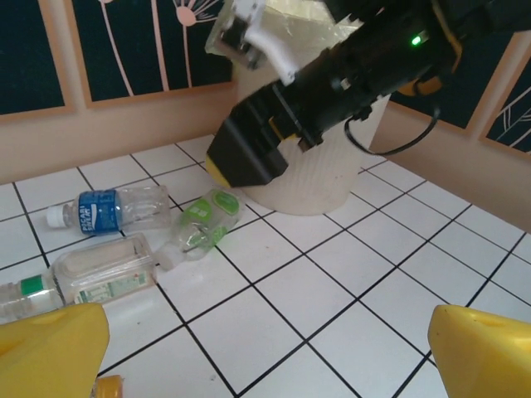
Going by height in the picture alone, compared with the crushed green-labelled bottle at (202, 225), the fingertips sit lower.
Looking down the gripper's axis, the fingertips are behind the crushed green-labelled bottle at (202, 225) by 309 mm.
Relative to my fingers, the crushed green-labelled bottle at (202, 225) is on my left.
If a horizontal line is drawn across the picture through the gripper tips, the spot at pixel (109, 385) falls below it.
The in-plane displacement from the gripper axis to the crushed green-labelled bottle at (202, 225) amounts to 86 mm left and 153 mm down.
